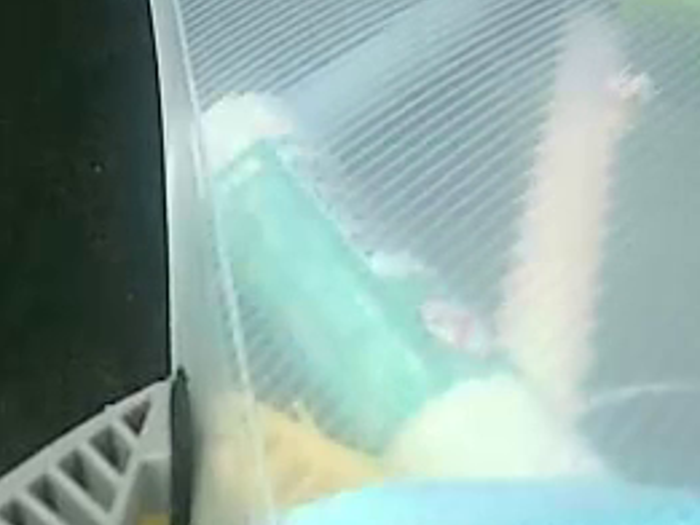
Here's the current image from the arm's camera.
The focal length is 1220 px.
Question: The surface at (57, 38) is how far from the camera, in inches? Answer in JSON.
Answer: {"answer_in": 10.3}

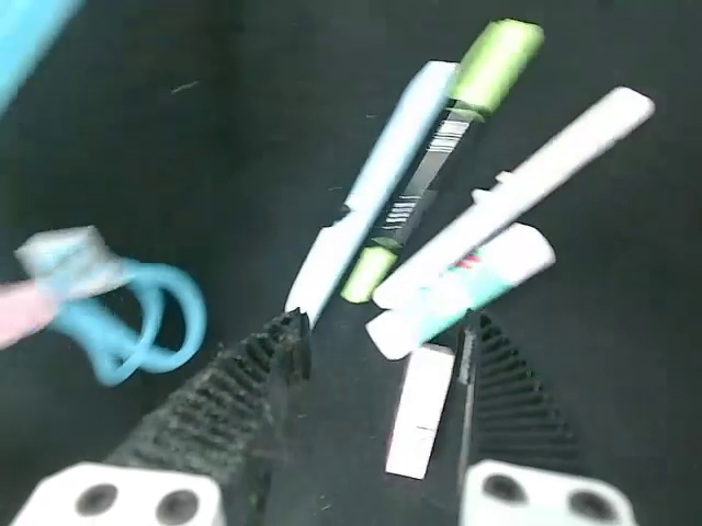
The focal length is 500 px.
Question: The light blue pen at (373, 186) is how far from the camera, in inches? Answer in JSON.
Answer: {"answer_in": 9.0}

